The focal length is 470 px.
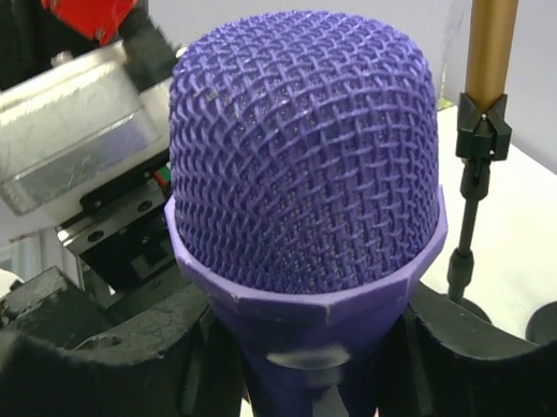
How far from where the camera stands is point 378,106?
64 mm

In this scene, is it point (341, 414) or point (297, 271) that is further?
point (341, 414)

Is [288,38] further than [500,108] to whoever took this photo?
No

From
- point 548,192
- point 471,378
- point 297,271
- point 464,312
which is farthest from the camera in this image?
point 548,192

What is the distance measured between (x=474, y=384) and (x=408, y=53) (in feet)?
0.157

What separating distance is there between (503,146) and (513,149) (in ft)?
1.725

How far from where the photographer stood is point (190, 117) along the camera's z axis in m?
0.070

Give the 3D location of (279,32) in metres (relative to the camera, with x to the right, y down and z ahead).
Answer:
(0.000, -0.028, 0.073)

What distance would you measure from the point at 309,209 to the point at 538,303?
1.977ft

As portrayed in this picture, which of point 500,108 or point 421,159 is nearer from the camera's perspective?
point 421,159

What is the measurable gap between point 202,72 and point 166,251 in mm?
153

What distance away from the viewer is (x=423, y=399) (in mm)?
70

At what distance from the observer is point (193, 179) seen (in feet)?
0.240

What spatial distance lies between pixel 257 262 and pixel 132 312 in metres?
0.152

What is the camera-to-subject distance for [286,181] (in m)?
0.064

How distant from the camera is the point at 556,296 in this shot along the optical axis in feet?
1.846

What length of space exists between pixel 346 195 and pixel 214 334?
42 mm

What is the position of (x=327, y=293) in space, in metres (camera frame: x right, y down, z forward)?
(0.008, 0.013, 0.071)

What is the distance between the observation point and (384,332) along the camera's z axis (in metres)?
0.088

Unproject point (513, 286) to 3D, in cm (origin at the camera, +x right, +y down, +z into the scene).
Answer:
(30.7, 10.2, 58.3)

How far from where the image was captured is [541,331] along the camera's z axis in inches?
20.37

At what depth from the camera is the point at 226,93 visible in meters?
0.065

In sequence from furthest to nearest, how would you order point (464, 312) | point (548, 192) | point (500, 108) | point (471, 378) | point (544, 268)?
point (548, 192) → point (544, 268) → point (500, 108) → point (464, 312) → point (471, 378)
